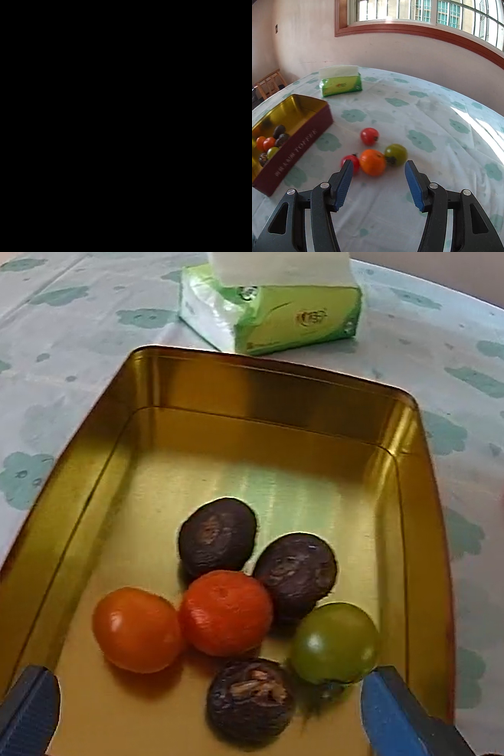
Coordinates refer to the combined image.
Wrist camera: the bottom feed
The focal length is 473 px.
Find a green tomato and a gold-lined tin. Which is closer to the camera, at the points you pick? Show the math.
Green tomato: pixel (334, 643), depth ≈ 17.8 cm
Gold-lined tin: pixel (275, 395), depth ≈ 28.0 cm
Compare the depths: 17.8 < 28.0
Closer to the camera: green tomato
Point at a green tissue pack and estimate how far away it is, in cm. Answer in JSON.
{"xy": [275, 302], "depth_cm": 32.3}
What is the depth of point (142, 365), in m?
0.271
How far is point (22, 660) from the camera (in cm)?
19.7
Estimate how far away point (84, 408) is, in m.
0.307
